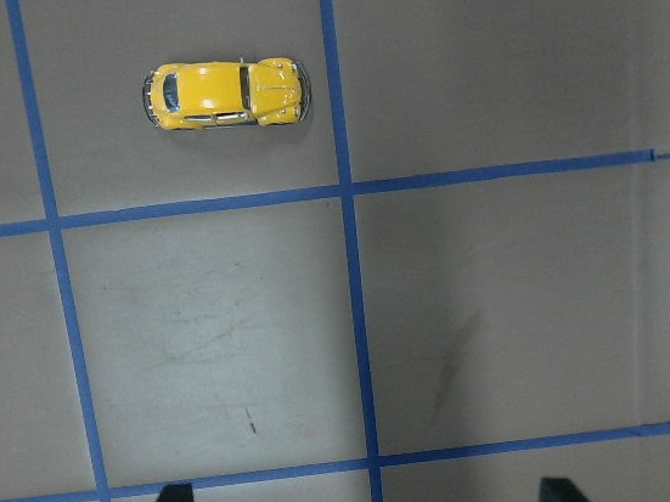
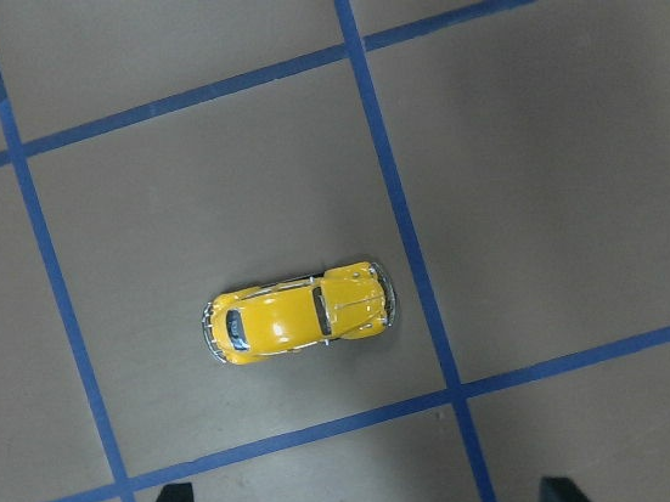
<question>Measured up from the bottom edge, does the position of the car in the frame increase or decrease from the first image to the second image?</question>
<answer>decrease</answer>
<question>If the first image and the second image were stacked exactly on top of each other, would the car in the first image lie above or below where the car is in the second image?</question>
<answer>above</answer>
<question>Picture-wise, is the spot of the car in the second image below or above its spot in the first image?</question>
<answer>below</answer>
